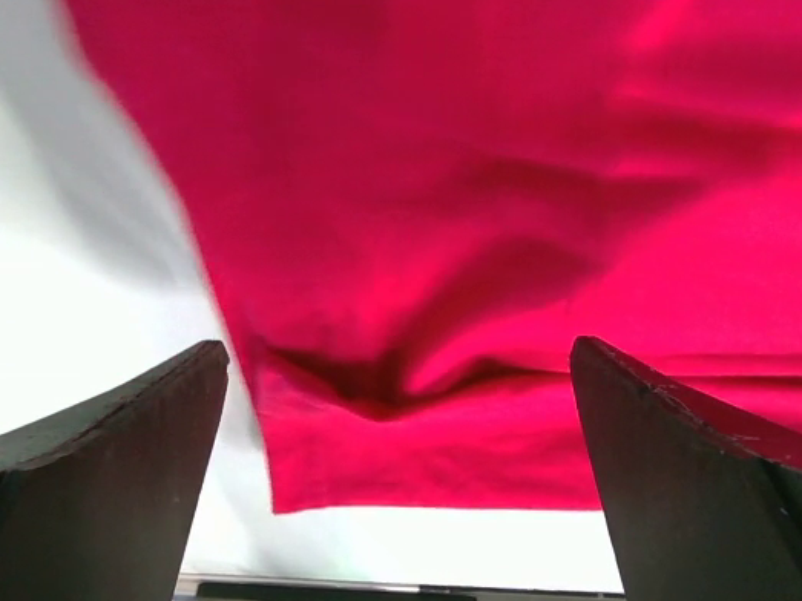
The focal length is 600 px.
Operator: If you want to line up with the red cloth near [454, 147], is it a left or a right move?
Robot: Right, as far as I can tell.
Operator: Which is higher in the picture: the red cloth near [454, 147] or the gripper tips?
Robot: In the picture, the red cloth near [454, 147] appears higher than the gripper tips.
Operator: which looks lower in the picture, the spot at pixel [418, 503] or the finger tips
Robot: The spot at pixel [418, 503] is lower in the picture.
